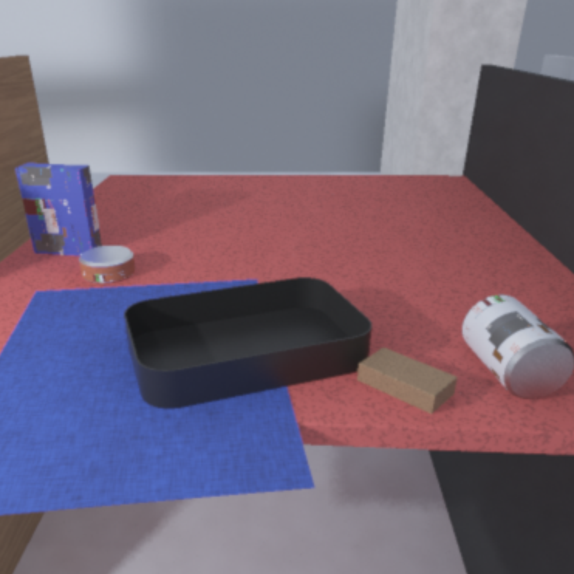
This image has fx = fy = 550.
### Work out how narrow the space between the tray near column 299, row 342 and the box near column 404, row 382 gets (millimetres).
8 millimetres

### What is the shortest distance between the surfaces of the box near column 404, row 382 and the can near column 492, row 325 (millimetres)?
41 millimetres

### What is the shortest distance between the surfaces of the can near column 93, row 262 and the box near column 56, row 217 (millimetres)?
49 millimetres

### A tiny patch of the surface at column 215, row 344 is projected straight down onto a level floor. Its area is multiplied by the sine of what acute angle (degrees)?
90 deg

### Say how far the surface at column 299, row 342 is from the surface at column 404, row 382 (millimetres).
158 millimetres

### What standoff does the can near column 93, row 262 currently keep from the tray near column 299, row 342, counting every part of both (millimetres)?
180 millimetres

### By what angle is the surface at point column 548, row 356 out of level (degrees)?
90 deg

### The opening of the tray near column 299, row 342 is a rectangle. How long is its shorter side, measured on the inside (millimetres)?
173 millimetres

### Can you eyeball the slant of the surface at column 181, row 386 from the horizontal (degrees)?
90 deg

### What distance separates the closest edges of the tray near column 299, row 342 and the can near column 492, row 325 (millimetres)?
111 millimetres

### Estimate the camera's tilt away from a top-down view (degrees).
66 deg

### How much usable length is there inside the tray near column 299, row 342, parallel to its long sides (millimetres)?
267 millimetres

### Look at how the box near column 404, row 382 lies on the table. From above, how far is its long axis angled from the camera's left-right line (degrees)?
41 deg

